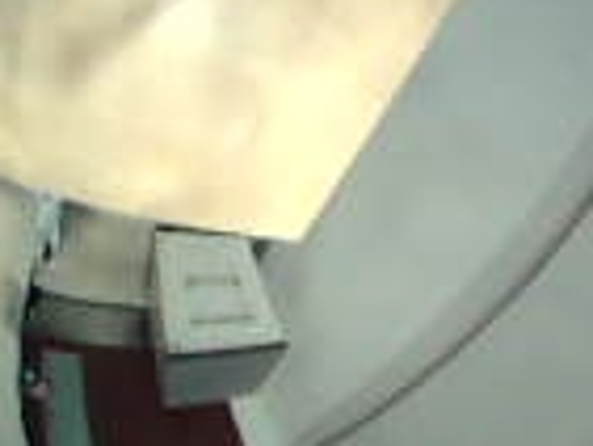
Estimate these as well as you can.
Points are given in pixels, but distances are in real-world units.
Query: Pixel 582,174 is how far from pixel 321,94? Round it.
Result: In the real scene, pixel 321,94 and pixel 582,174 are separated by 56 centimeters, point to point.
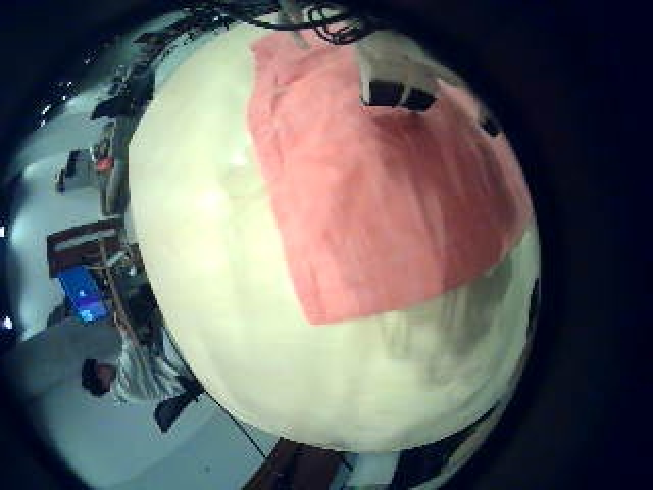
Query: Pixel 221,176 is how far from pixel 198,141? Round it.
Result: In the real scene, pixel 198,141 and pixel 221,176 are separated by 6 centimeters, point to point.
